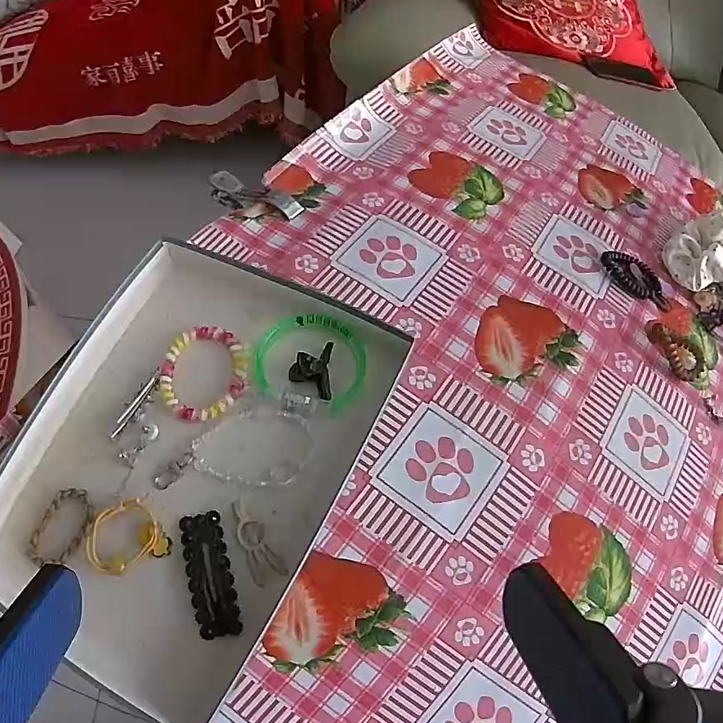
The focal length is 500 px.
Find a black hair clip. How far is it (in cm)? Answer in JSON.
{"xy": [211, 582], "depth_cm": 29.9}
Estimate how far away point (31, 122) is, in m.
1.054
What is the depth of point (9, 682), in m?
0.073
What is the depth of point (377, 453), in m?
0.333
